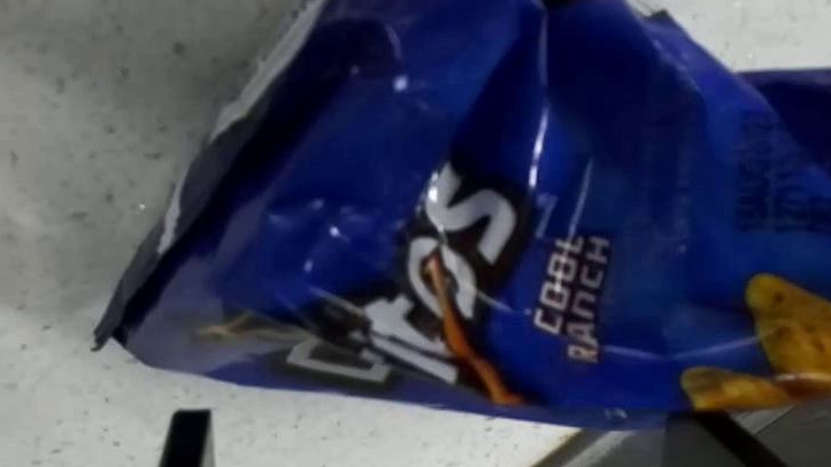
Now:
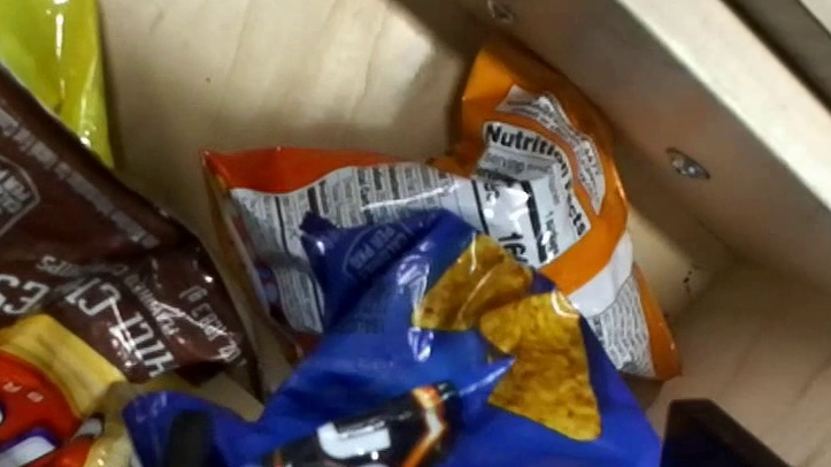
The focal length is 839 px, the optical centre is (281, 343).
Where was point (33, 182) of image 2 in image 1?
out of view
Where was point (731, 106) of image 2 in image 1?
out of view
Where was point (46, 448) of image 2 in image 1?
out of view
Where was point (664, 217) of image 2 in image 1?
out of view
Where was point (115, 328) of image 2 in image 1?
out of view
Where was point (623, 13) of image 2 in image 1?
out of view
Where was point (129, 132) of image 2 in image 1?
out of view
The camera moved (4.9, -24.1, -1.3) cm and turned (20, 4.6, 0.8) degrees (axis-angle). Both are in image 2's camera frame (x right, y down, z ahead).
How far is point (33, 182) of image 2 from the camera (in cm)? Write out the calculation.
In image 1: out of view, so can't triangulate
Estimated depth ≈ 17.7 cm
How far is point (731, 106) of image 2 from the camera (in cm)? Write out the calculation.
In image 1: out of view, so can't triangulate
Estimated depth ≈ 15.1 cm
